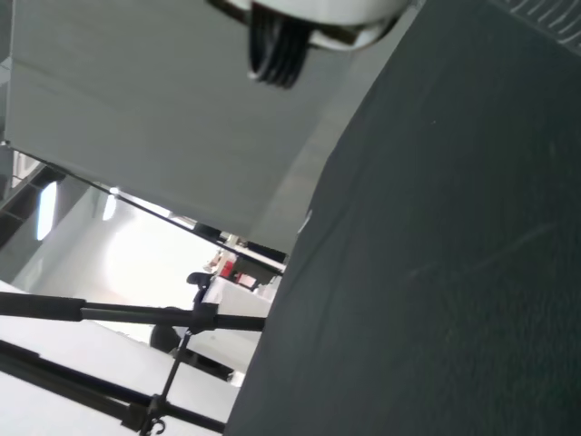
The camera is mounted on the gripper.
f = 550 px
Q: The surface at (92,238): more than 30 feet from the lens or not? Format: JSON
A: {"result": false}
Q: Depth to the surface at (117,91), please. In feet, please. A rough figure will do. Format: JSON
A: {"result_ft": 5}
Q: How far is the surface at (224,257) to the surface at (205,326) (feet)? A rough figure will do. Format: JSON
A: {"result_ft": 18}
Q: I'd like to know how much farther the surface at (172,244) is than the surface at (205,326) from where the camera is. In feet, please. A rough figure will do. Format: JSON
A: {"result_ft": 19}
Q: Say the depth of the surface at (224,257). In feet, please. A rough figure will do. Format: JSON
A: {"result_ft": 20}
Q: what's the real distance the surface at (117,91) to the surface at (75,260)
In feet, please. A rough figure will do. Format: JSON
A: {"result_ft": 17}
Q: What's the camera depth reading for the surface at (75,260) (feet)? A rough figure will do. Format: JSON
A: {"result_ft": 21}
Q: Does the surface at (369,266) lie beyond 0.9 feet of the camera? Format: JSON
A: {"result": true}
